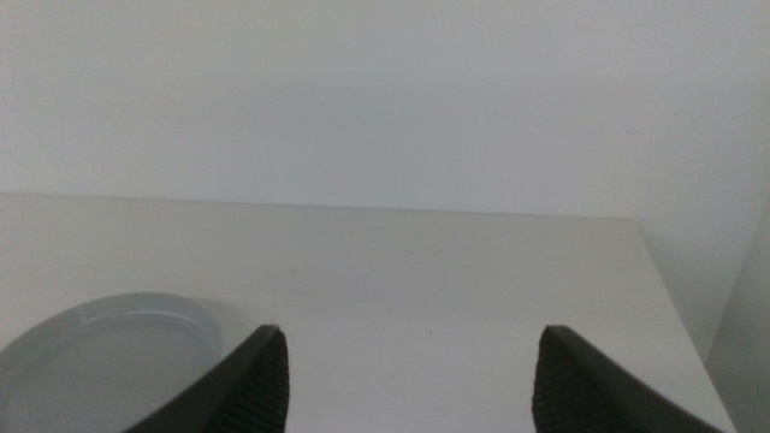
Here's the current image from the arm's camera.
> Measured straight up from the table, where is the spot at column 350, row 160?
About 6.5 cm
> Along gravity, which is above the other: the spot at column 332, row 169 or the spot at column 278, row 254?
The spot at column 332, row 169
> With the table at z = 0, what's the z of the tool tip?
About 25.3 cm
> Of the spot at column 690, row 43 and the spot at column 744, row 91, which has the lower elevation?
The spot at column 744, row 91
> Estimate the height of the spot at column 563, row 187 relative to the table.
About 3.7 cm
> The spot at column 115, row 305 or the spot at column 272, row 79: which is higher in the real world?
The spot at column 272, row 79
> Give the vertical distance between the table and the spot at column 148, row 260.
About 0.0 cm
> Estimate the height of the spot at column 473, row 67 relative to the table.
About 17.8 cm
